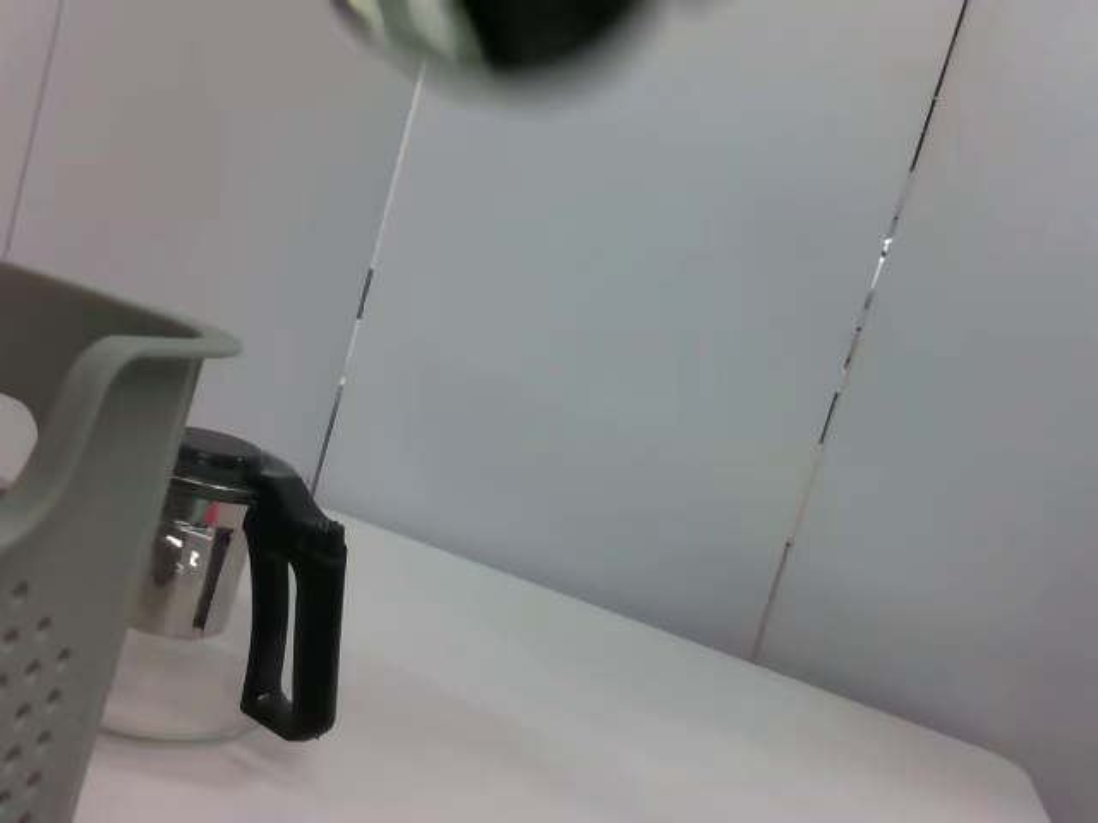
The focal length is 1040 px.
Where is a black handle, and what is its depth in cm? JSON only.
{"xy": [292, 535], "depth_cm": 43.5}
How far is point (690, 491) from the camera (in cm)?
83.5
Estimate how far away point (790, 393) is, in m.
0.82
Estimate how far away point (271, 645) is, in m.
0.45
